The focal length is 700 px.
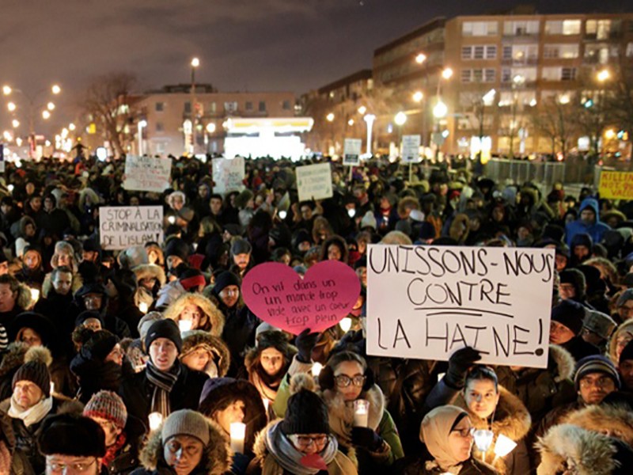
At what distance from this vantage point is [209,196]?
1274 cm

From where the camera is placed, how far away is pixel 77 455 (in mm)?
3048

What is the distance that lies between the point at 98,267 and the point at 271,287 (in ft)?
11.1

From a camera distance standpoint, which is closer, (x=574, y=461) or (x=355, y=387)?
(x=574, y=461)

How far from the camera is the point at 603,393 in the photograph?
12.9ft

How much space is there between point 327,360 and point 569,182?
2617 centimetres

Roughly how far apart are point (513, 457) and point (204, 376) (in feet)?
6.24

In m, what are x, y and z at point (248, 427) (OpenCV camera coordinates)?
(-0.39, 1.08, 3.95)

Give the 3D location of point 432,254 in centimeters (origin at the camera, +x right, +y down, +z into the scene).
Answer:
(70, 10, 421)

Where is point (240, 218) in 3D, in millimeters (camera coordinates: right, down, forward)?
(-1202, -295, 11045)

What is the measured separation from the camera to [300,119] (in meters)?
58.5

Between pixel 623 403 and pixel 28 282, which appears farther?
pixel 28 282

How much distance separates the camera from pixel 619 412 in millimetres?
3356

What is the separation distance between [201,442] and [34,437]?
3.56ft

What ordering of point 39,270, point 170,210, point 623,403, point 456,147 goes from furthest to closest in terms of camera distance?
point 456,147
point 170,210
point 39,270
point 623,403

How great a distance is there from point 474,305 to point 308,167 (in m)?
7.90

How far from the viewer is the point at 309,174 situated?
11.8 m

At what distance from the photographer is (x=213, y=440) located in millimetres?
3266

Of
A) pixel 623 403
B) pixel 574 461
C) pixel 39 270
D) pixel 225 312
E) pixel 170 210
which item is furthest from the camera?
pixel 170 210

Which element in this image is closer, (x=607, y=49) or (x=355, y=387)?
(x=355, y=387)

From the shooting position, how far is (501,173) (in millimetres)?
31057

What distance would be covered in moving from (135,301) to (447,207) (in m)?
8.39

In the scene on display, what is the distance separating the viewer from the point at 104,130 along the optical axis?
7670 cm
